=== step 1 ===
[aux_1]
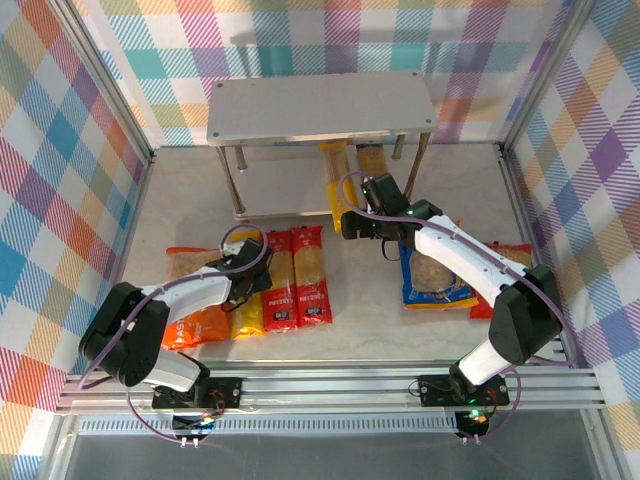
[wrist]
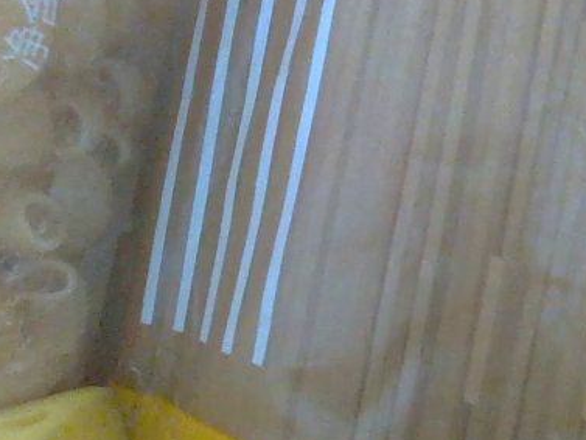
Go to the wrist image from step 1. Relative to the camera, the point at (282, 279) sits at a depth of 83 mm.
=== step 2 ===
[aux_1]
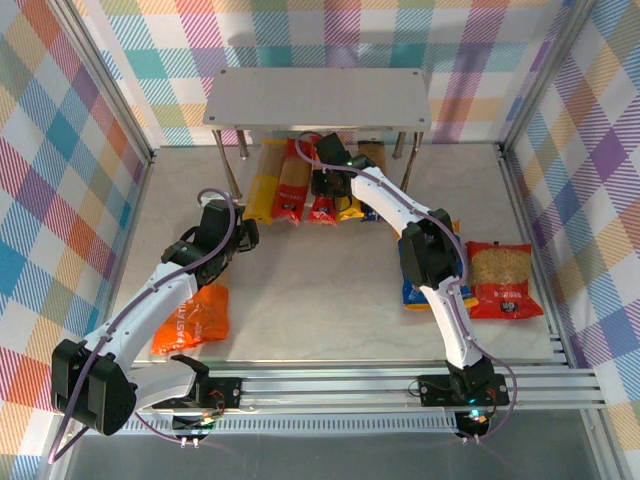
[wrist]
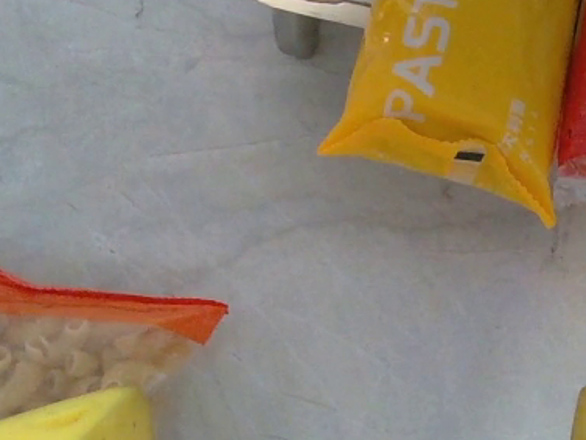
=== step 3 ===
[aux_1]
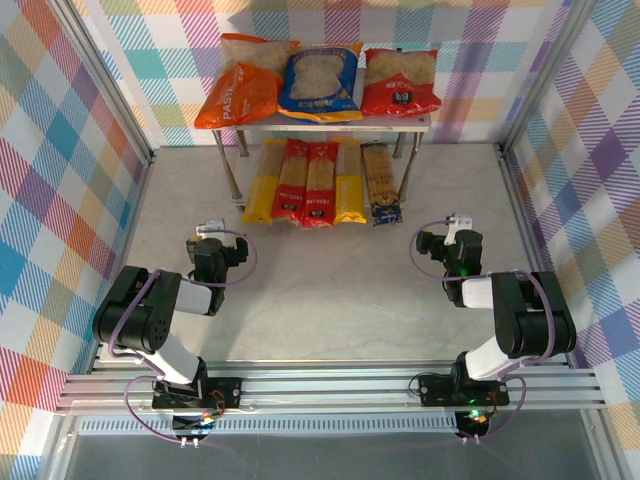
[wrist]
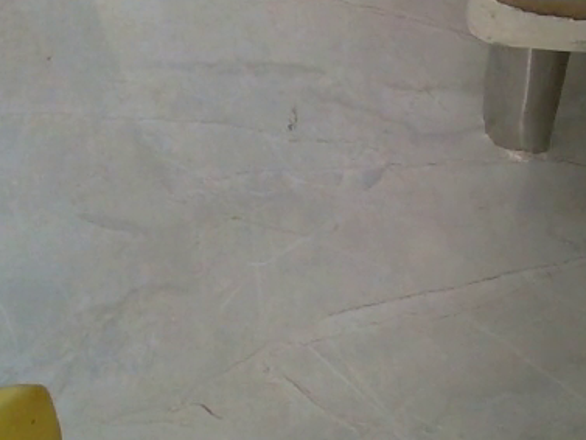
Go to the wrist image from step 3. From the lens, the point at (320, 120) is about 223 mm away.
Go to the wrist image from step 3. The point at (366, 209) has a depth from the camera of 194 mm.
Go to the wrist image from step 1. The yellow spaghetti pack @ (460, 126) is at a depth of 78 mm.
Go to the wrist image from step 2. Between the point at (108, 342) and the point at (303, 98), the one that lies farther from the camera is the point at (303, 98).
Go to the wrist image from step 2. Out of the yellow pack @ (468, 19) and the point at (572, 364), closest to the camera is the yellow pack @ (468, 19).
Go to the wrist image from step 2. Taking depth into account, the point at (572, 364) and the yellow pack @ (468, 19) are 162 mm apart.
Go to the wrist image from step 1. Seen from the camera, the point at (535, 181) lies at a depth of 77 mm.
